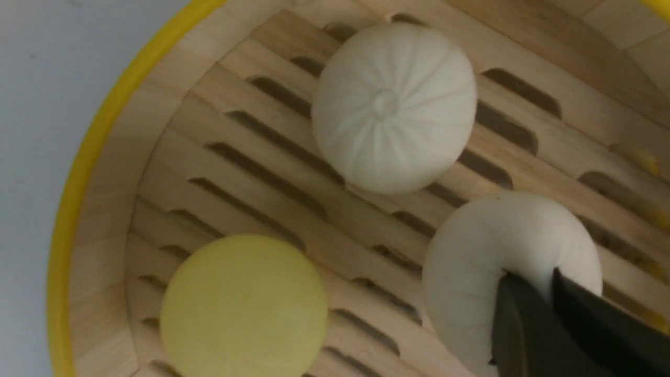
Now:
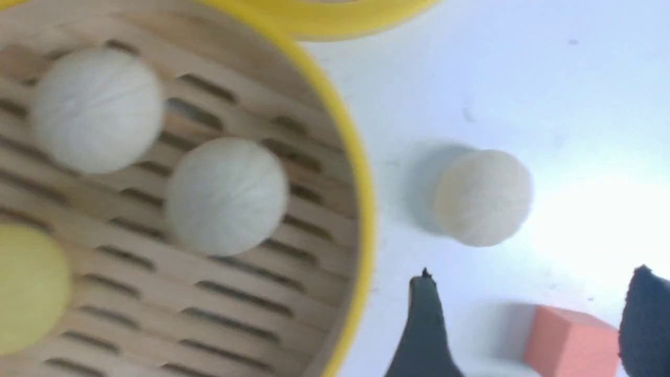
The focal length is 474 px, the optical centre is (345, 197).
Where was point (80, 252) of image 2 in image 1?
[334, 282]
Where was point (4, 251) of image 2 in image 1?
[265, 275]
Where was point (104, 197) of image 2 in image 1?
[372, 219]
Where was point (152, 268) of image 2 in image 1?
[415, 318]
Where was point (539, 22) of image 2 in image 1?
out of view
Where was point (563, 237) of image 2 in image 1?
out of view
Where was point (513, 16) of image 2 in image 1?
out of view
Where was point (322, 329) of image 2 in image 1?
out of view
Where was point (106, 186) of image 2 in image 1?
[377, 205]
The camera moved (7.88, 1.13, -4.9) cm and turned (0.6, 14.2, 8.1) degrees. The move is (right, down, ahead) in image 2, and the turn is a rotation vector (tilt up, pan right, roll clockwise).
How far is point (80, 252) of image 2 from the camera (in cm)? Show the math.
Match in image 1: (334, 282)
Lens distortion: small
Corrected for the turn = (334, 282) rotated by (-0.6, -14.2, -8.1) degrees = (227, 299)
Disparity in x = 227 - 80 = 147 px
Pixels from centre = 227 - 345 = -118 px
Depth = (focal length * move right - pixels from centre * move ahead) / disparity = (474 * 7.88 - (-118) * (-4.9)) / 147 = (3735.12 - 578.2) / 147 = 3156.92 / 147 = 21.5 cm
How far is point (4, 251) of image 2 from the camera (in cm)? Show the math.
Match in image 1: (265, 275)
Lens distortion: small
Corrected for the turn = (265, 275) rotated by (-0.6, -14.2, -8.1) degrees = (150, 306)
Disparity in x = 150 - 4 = 146 px
Pixels from centre = 150 - 345 = -195 px
Depth = (focal length * move right - pixels from centre * move ahead) / disparity = (474 * 7.88 - (-195) * (-4.9)) / 146 = (3735.12 - 955.5) / 146 = 2779.62 / 146 = 19.0 cm
